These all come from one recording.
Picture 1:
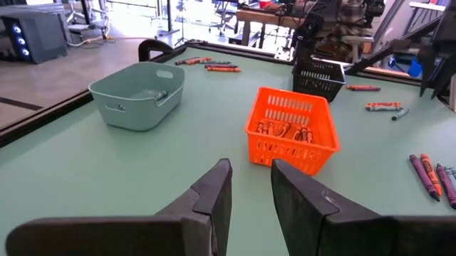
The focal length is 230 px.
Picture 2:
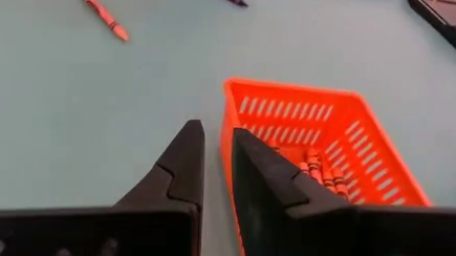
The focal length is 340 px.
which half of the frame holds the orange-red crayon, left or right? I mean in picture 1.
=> right
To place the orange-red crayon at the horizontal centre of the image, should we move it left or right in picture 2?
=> right
